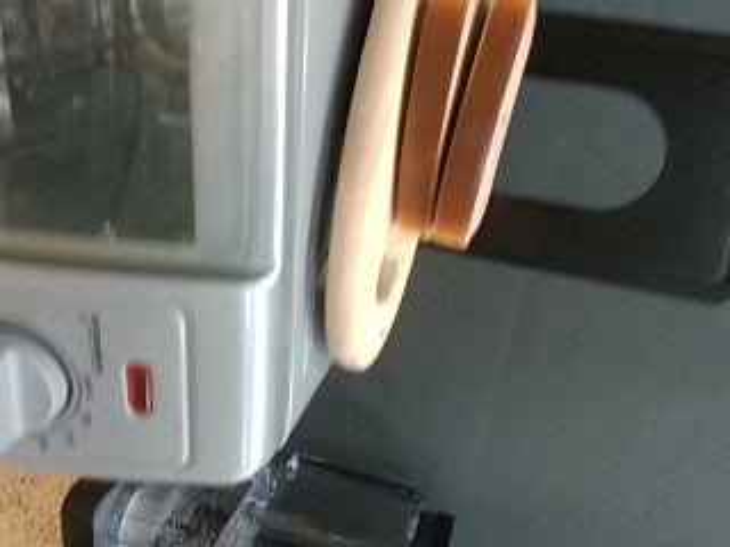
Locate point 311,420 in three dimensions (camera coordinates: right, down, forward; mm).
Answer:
(-60, 139, 645)

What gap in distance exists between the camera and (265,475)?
636 millimetres

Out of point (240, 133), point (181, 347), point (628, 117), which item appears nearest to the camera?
point (240, 133)

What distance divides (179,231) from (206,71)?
0.144ft

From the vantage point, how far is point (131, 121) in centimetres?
18.4

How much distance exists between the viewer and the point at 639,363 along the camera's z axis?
50.4 cm

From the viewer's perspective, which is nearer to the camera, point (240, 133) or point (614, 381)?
point (240, 133)

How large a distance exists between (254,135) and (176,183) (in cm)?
2.6

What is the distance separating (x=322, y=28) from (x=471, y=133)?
0.178 ft

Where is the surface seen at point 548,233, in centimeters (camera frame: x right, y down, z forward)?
(7.5, -1.6, 30.5)

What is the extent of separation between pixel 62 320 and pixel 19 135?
5.2 centimetres

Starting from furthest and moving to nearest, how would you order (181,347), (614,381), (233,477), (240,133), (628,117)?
1. (614,381)
2. (628,117)
3. (233,477)
4. (181,347)
5. (240,133)

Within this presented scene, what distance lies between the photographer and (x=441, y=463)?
622mm

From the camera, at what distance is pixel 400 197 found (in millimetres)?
227

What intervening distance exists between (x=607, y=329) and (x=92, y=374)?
1.266 ft

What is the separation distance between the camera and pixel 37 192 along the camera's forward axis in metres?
0.193

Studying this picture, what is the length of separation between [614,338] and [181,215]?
0.388 metres

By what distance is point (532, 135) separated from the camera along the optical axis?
0.492 m

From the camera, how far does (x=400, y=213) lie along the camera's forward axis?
231 mm

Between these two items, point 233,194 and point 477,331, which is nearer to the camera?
point 233,194

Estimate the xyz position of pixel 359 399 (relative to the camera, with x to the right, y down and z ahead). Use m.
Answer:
(-0.015, 0.114, 0.612)

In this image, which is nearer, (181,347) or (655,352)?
(181,347)

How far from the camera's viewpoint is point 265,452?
0.742 feet
